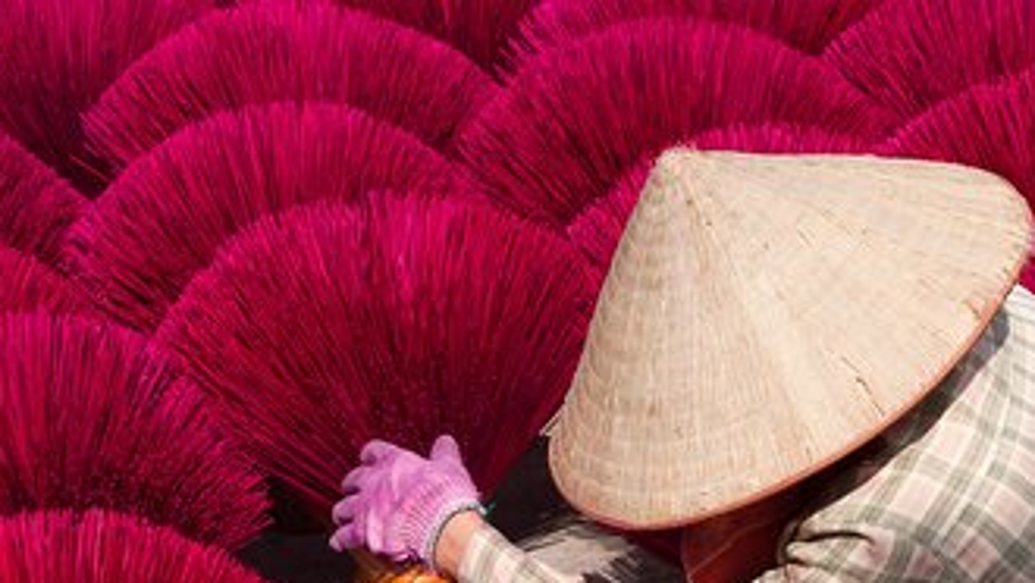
Give an estimate of the overall length of the woven bamboo hat at (776, 327). 46cm
Would you mind estimating how wide the pink glove is? 12cm
How far from the camera would you say the woven bamboo hat at (776, 327) is? 390cm
So how far away from us is the pink glove in this picture? 425cm
